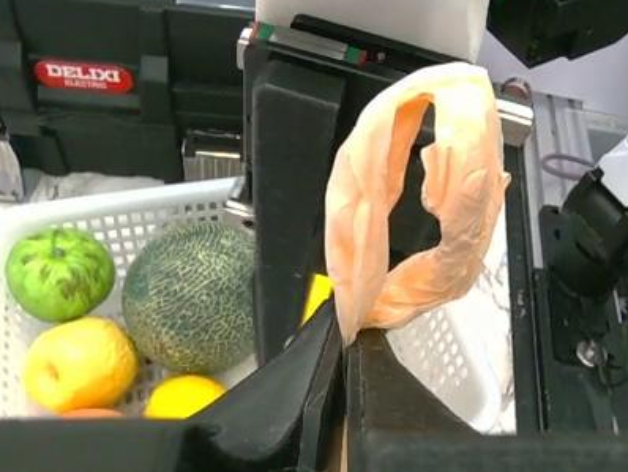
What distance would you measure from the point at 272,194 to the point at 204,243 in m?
0.30

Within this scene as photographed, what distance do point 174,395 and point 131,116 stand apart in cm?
26.0

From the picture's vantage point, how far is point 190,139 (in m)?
0.58

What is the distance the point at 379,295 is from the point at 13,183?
1.912 ft

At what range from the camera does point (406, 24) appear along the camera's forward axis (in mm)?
154

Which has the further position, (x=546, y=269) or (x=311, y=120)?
(x=546, y=269)

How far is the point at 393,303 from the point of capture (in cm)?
12.8

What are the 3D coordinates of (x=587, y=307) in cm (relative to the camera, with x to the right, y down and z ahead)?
(27.4, 7.1, 59.5)

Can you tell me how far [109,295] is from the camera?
527 mm

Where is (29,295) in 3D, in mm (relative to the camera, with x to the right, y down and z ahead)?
(-201, 43, 456)

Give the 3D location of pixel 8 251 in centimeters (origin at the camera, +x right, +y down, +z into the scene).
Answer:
(-22.5, 1.2, 47.7)

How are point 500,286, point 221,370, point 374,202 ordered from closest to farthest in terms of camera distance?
point 374,202 < point 221,370 < point 500,286

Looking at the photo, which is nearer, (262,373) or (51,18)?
(262,373)

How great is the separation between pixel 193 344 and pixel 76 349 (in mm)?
80

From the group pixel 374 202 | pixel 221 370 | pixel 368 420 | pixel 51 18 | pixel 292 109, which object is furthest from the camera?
pixel 51 18

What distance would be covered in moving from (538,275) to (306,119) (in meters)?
0.54

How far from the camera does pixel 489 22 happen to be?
0.26 m

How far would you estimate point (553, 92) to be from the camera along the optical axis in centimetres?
81.4

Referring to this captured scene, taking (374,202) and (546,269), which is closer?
(374,202)

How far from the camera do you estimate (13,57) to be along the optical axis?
1.737ft

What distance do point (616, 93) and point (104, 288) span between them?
26.80 inches

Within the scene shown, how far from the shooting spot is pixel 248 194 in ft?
0.75

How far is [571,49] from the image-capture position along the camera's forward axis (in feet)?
0.79
